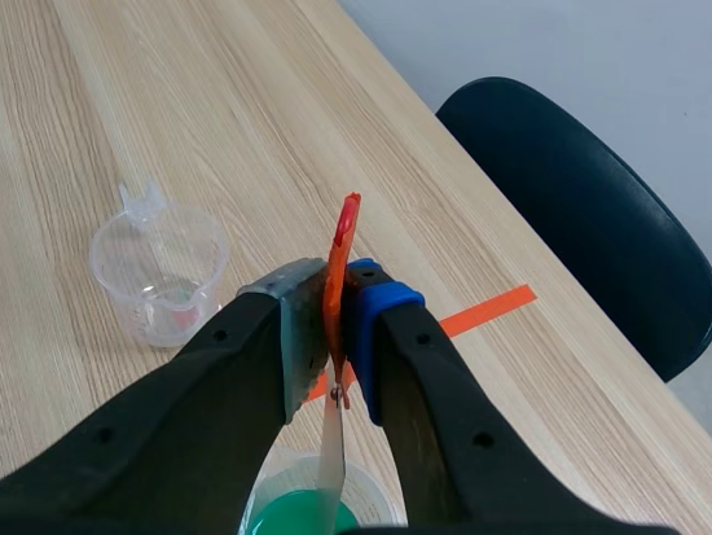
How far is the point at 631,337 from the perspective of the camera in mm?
528

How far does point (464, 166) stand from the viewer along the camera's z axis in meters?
0.624

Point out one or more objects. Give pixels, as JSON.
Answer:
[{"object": "clip", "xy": [346, 237]}, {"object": "plate", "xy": [333, 457]}]

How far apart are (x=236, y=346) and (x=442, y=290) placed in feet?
1.417

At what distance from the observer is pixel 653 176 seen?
41.40 inches

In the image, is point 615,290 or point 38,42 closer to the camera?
point 615,290

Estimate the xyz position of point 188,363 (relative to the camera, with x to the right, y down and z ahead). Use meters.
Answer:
(-0.026, 0.015, 0.080)

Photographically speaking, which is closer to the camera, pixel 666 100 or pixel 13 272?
pixel 13 272

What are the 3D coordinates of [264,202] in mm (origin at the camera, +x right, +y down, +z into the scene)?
(-94, -67, 529)

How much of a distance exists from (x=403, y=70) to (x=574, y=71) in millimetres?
311

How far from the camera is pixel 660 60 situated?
2.801 feet

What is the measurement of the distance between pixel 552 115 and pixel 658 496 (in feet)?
1.404

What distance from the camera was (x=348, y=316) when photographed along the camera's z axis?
4.66 inches

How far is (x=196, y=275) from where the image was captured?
1.515 feet

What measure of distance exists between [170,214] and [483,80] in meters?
0.443

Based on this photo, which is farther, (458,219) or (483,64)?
(483,64)

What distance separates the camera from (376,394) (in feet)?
0.353

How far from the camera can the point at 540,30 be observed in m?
0.843
